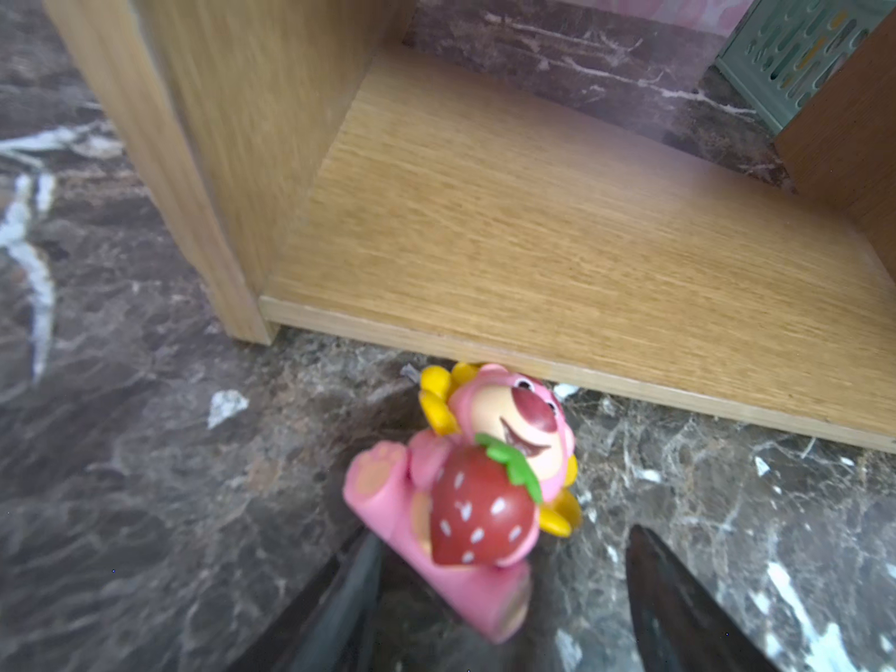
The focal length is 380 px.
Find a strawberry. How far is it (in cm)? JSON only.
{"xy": [472, 483], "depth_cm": 7.3}
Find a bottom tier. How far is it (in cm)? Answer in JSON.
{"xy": [559, 233], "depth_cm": 15.1}
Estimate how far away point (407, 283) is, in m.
0.118
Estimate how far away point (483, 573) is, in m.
0.076
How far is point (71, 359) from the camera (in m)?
0.101
